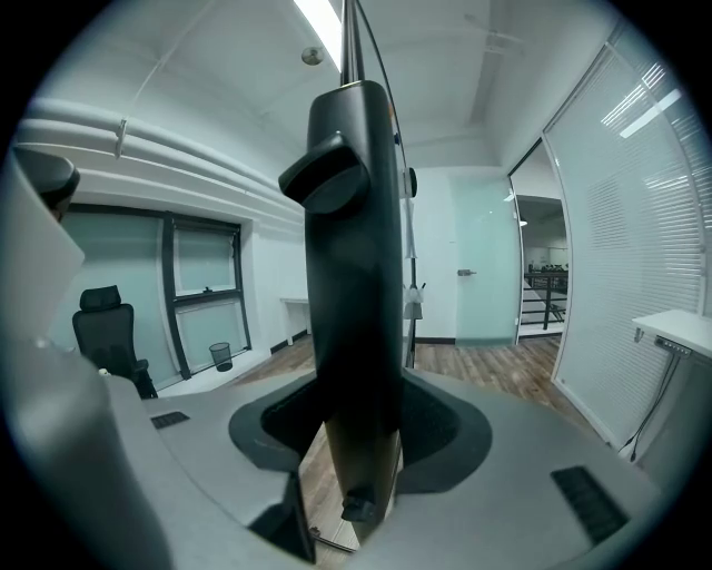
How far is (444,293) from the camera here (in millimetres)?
2224

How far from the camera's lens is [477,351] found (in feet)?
6.423

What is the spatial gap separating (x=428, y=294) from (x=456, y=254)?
2.248ft

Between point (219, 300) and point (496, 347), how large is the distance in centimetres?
383.3

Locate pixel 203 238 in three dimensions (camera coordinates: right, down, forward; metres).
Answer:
(-1.854, -0.553, 1.562)

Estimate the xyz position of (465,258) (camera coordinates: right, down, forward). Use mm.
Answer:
(1488, -358, 2076)

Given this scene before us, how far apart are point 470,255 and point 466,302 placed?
65.4 cm

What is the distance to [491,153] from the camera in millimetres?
1793

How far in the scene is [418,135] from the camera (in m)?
2.146

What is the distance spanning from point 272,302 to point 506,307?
336.1 cm

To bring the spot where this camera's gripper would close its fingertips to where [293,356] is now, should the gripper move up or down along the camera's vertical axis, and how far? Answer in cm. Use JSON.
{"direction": "down", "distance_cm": 94.4}

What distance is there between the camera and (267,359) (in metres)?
2.050

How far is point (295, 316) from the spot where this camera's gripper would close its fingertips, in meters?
2.861

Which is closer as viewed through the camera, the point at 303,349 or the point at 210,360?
the point at 210,360

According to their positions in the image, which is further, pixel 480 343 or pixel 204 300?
pixel 480 343

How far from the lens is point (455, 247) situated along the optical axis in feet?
6.927

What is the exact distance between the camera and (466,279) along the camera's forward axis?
6.879ft

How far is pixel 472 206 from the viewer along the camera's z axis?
6.449ft

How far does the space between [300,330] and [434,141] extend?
3.912 m

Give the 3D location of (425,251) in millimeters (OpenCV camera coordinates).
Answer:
(960, -478, 2260)

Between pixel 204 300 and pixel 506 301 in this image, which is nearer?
pixel 204 300

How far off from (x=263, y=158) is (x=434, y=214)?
253.9 centimetres

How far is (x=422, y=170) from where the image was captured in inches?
84.73

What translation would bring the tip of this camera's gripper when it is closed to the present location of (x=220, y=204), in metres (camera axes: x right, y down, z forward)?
(-1.541, -0.966, 1.382)

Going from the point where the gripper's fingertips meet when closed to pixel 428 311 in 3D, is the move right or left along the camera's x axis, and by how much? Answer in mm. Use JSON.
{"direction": "right", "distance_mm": 1043}
